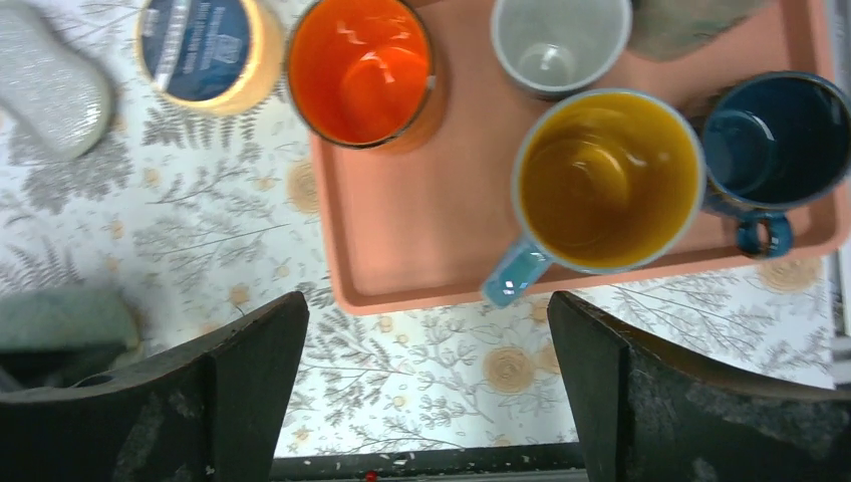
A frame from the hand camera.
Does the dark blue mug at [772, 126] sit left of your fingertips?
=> no
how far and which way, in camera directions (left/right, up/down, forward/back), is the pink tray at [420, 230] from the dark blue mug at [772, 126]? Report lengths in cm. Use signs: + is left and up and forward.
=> 22.7, -6.5, 5.7
